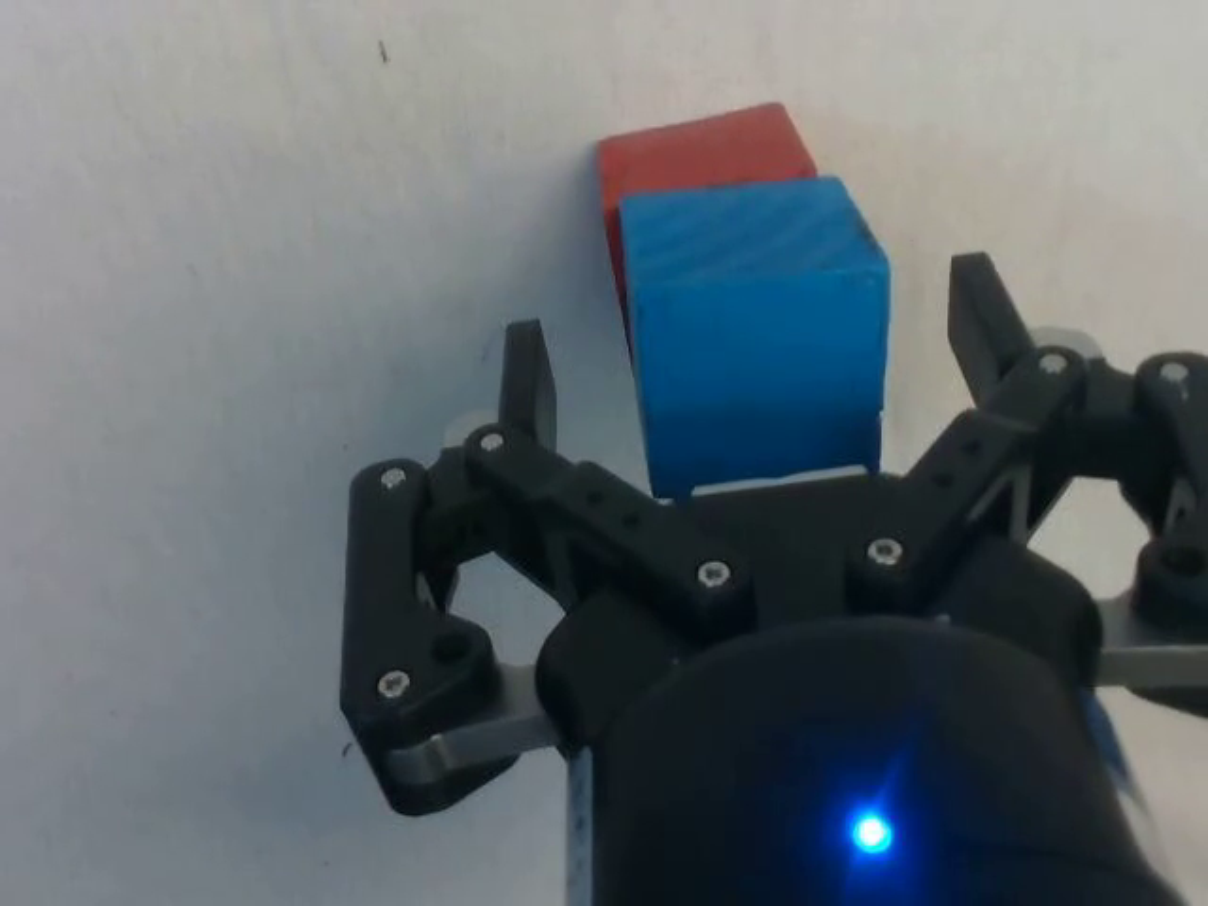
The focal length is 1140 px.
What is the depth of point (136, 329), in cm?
32.2
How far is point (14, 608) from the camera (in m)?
0.376
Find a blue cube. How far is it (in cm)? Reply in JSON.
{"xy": [757, 331], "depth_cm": 22.0}
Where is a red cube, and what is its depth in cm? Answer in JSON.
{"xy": [701, 144], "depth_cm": 27.9}
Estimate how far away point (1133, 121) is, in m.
0.301
